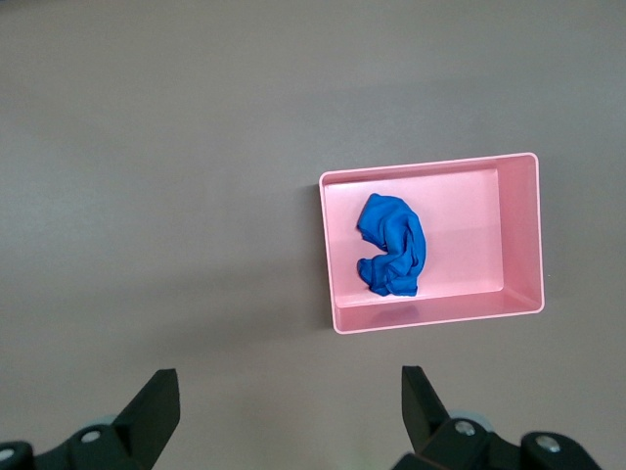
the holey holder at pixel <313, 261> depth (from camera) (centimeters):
No holey holder in this image
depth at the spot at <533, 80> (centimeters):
62.5
